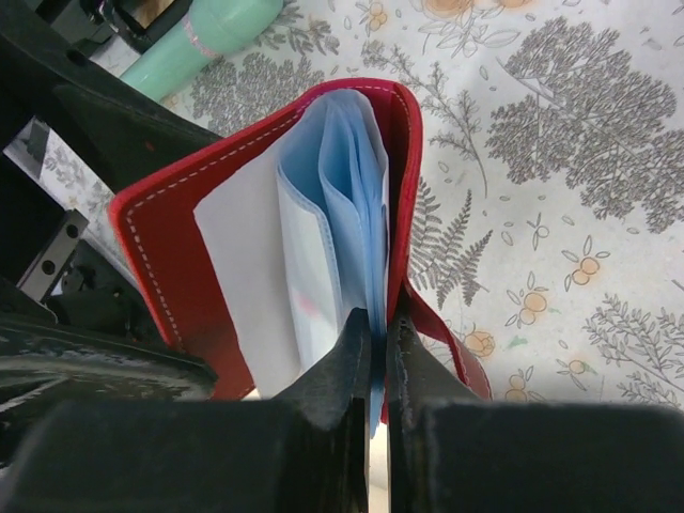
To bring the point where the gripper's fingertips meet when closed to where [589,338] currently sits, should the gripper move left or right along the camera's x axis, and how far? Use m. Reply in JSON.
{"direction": "right", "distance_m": 0.127}

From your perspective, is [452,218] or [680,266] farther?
[452,218]

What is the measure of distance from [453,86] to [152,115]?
178 millimetres

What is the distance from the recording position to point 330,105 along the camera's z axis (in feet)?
0.44

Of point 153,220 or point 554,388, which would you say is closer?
point 153,220

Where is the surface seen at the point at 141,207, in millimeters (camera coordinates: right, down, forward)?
(-59, -14, 143)

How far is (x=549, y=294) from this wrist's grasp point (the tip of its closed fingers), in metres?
0.15

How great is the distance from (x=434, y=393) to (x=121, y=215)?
107mm

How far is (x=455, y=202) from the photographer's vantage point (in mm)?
284

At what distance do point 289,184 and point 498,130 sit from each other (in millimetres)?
179

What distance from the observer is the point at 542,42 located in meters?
0.25

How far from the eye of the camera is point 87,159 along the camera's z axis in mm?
201

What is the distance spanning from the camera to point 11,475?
0.03 meters

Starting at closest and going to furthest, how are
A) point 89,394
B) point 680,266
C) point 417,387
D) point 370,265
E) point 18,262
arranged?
point 417,387 < point 370,265 < point 89,394 < point 18,262 < point 680,266

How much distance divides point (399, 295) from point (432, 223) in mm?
173

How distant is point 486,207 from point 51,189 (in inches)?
19.42

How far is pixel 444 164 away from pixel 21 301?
8.78 inches

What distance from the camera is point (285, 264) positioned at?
0.491 feet

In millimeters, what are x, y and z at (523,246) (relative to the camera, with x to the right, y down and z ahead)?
(107, -6, 263)

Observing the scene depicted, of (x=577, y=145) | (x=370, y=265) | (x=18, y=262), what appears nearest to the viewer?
(x=370, y=265)

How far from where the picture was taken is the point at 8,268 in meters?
0.18

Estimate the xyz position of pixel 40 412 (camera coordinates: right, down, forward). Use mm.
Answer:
(-89, 46, 144)

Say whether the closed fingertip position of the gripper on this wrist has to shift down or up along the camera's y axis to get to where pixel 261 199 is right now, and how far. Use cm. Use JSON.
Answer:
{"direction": "up", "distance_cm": 3.8}

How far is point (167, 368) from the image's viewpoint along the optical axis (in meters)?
0.13

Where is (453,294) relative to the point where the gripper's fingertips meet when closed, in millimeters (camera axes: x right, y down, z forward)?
(59, 4, 142)

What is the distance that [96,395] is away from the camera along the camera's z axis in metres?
0.14

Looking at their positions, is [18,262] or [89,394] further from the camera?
[18,262]
